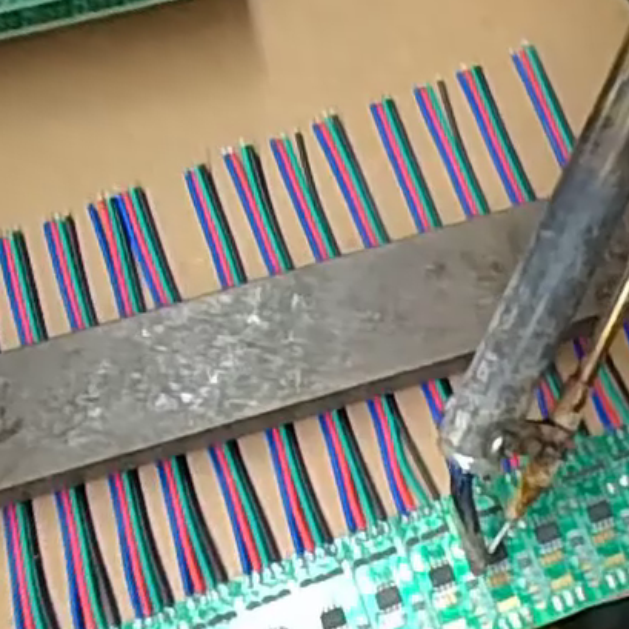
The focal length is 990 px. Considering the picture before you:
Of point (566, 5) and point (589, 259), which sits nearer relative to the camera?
point (589, 259)

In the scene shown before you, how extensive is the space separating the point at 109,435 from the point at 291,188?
72 mm

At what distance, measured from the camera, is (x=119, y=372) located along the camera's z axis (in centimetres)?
21.5

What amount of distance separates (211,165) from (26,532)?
93 mm

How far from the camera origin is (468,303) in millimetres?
209

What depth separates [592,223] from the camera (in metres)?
0.16

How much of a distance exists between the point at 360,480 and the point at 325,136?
0.275 ft

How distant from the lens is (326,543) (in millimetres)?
214

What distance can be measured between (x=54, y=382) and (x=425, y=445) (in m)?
0.08

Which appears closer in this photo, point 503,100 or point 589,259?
point 589,259

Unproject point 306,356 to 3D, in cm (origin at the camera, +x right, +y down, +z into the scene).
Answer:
(-0.1, 0.9, 21.0)

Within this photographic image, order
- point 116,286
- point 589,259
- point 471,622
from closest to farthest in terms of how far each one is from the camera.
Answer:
point 589,259, point 471,622, point 116,286

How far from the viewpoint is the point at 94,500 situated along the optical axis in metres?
0.22

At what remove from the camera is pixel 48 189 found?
24.7cm

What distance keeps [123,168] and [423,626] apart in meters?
0.13

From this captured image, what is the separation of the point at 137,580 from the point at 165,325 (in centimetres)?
5.5

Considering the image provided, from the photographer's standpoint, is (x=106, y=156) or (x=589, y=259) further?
(x=106, y=156)

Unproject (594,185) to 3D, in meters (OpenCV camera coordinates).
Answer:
(0.047, -0.022, 0.160)

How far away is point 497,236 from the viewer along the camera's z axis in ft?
0.69

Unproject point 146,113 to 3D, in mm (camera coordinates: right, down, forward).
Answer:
(-41, -50, 250)

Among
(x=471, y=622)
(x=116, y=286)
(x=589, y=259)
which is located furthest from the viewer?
(x=116, y=286)

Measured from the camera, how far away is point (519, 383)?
0.559ft

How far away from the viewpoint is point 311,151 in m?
0.24
